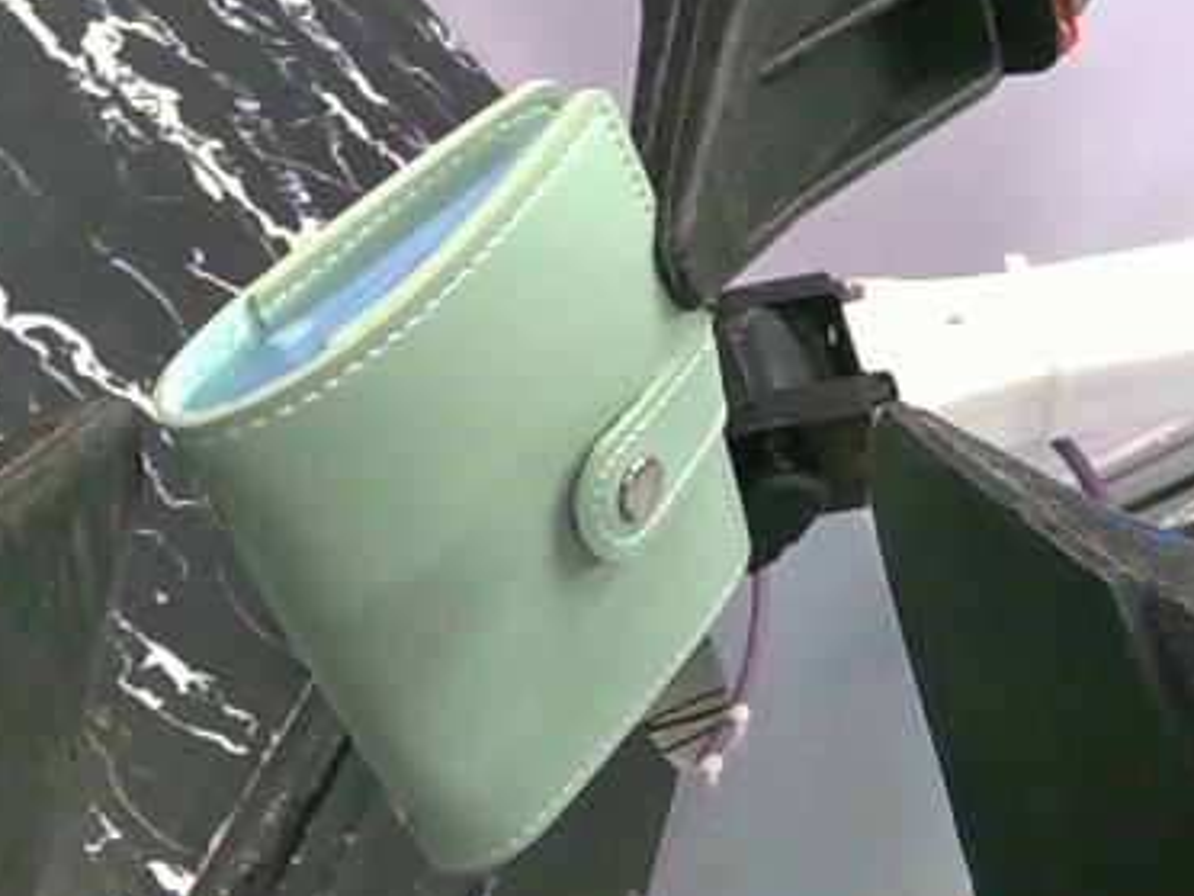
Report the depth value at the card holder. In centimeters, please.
15.4cm
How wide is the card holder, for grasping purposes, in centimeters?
7.5cm
